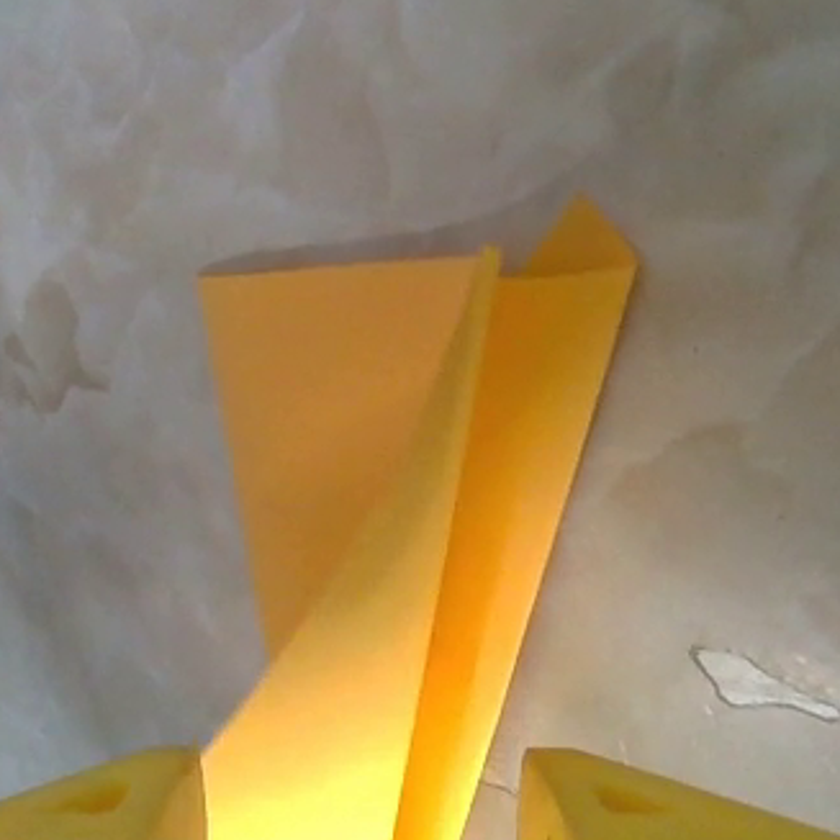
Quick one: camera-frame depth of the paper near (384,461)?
0.15 metres

